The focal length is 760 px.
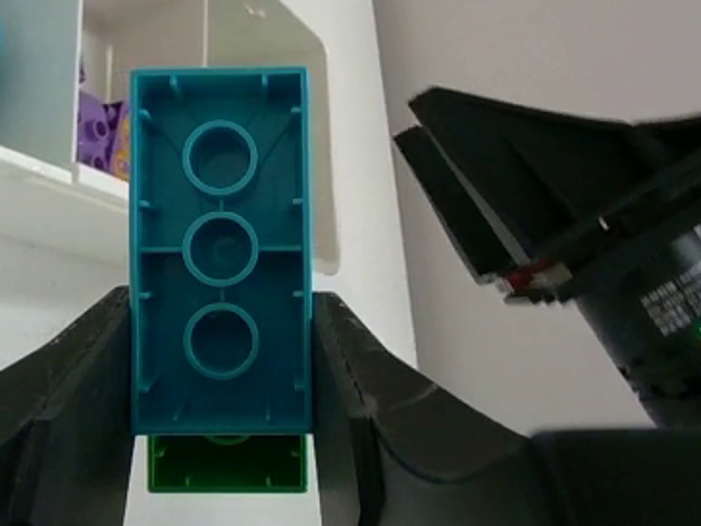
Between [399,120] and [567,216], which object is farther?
[399,120]

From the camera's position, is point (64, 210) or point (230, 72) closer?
point (230, 72)

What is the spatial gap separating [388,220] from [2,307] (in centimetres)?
50.5

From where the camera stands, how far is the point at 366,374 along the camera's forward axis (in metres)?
0.100

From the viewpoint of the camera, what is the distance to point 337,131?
0.681 m

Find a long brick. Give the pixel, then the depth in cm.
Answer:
[222,251], 13.5 cm

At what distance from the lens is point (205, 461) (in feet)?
0.471

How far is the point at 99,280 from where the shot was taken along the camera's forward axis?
1.194ft

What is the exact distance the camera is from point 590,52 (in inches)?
30.82

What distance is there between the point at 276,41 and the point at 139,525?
266 millimetres

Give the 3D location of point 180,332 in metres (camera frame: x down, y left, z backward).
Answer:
(0.012, 0.030, -0.133)

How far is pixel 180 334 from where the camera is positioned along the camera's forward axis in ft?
0.435

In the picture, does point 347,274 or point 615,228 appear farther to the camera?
point 347,274

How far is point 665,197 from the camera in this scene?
0.957 ft

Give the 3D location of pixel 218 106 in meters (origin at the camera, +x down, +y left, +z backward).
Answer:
(-0.029, 0.025, -0.138)

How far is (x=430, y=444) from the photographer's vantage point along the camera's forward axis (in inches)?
3.00

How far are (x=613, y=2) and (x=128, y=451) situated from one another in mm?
775

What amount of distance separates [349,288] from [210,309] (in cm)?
53.0

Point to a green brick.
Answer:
[226,465]
